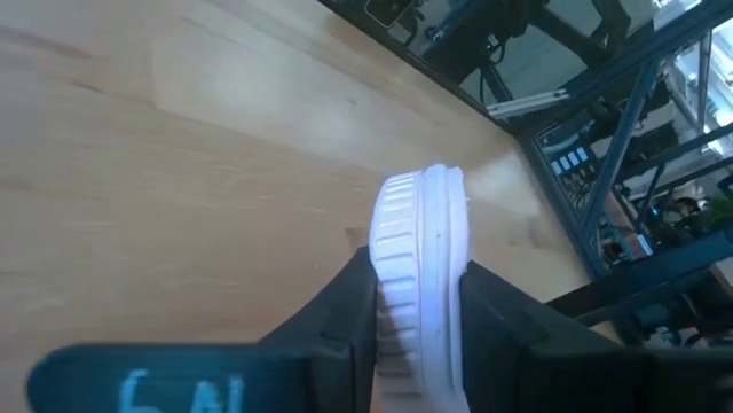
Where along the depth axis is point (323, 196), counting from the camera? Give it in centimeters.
21.1 centimeters

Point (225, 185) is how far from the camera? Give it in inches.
6.5 inches

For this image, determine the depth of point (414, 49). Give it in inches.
18.0 inches

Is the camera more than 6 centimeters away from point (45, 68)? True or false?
true

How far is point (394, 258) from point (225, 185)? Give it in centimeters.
10.6 centimeters

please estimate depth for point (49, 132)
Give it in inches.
4.9 inches

